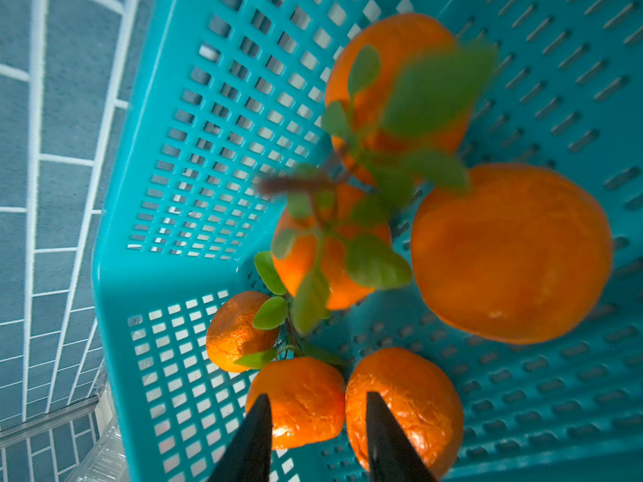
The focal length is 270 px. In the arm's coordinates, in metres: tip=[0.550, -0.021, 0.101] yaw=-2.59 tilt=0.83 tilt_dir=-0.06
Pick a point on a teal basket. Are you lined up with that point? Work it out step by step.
Teal basket: at (172, 125)
Where the gripper would land if lowered straight down: (382, 357)
Gap right in the picture ≈ -0.091 m
Gap up in the picture ≈ 0.111 m
Picture right, in the arm's axes = (cos(yaw), sin(yaw)) = (cos(-2.59), sin(-2.59)) = (-0.852, -0.524)
Picture up, in the arm's axes = (-sin(yaw), cos(yaw)) = (0.524, -0.852)
Move = gap right × picture right + gap up × picture up = -0.091 × (-0.852, -0.524) + 0.111 × (0.524, -0.852) = (0.136, -0.047) m
Goal = tip + move = (0.550, -0.021) + (0.136, -0.047) = (0.686, -0.068) m
Length of the move = √(0.136² + (-0.047)²) = 0.144 m
Lined up (within 0.02 m)? 0.144 ≥ 0.02, so no
